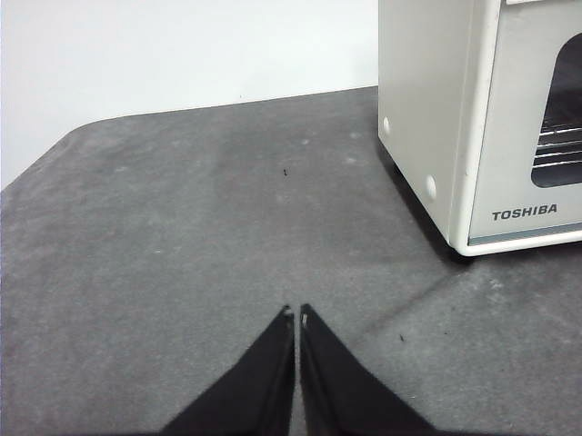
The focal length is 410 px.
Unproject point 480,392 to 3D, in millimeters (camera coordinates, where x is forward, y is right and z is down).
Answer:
(221, 97, 93)

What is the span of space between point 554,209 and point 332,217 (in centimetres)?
17.5

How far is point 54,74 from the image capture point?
0.670m

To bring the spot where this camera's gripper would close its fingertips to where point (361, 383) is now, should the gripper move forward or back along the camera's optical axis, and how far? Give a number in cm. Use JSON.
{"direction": "back", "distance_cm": 5.5}

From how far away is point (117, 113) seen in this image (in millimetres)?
712

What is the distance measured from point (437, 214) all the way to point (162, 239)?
0.796ft

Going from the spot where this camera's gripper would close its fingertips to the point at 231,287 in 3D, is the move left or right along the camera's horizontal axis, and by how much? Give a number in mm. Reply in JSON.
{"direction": "left", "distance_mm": 51}

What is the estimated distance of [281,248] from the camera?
1.147 ft

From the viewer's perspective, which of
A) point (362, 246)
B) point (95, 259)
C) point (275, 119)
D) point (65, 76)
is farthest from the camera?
point (65, 76)

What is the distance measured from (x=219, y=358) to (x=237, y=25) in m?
0.549

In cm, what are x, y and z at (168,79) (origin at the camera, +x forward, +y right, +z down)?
(68.6, -21.3, -23.0)

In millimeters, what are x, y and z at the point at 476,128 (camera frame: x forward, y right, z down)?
(226, 97, -49)

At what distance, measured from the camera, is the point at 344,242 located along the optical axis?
1.138 feet

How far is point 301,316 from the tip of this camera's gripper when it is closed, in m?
0.025

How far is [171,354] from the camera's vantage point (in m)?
0.267

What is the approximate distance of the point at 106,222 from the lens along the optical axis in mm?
419

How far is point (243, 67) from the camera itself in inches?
26.77

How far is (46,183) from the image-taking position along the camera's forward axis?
0.521 metres

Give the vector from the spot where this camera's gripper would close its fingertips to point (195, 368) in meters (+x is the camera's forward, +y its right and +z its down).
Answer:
(0.123, -0.063, 0.066)

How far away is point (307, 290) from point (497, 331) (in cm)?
12.6

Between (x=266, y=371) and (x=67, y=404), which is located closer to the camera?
(x=266, y=371)

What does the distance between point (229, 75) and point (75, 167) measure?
0.928 feet

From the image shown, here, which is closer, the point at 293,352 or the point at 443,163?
the point at 293,352

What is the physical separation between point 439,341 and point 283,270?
0.415ft

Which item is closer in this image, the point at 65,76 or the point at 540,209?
the point at 540,209

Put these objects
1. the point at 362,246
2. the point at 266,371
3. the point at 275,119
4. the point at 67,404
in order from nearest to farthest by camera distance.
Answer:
the point at 266,371, the point at 67,404, the point at 362,246, the point at 275,119

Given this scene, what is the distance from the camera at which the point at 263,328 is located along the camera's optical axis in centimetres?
27.6
